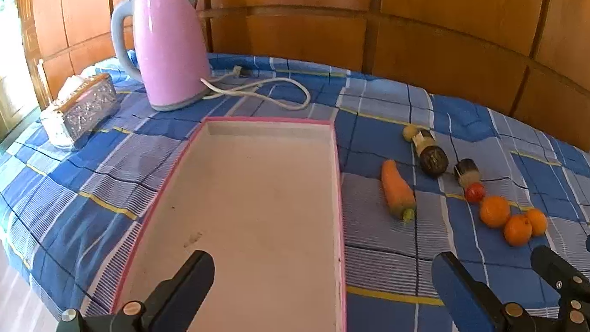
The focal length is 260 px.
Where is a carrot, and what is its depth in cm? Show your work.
Location: (397, 191)
Endpoints: (383, 195), (410, 187)
Span in the image = √((410 - 383)² + (195 - 187)²) = 28 px
Physical span ≈ 3.2 cm
Distance = focal length · physical span / span in the image = 260 · 3.2 / 28 = 29.7 cm
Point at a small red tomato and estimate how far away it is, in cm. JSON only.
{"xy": [474, 193], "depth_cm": 29.9}
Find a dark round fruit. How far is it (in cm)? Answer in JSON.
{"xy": [434, 160], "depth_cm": 32.9}
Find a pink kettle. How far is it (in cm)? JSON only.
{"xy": [165, 46], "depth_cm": 36.0}
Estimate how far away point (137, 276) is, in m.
0.183
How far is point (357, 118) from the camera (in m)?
0.435
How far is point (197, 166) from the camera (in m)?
0.310
